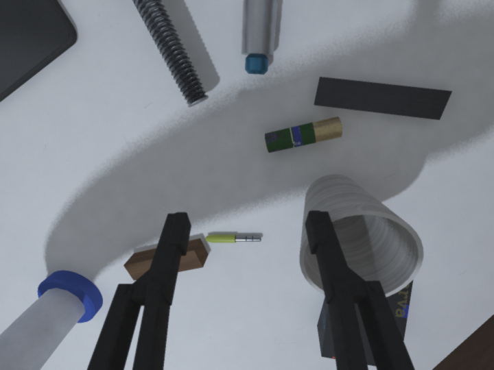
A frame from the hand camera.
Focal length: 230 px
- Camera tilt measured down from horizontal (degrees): 65°
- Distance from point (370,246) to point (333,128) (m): 0.106 meters
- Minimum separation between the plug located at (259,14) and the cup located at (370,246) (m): 0.107 meters
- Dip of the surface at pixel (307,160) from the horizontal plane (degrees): 0°
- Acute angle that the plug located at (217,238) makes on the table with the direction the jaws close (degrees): 5°
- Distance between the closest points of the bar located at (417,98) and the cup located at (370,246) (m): 0.060 meters
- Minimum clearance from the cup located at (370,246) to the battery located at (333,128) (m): 0.036 meters
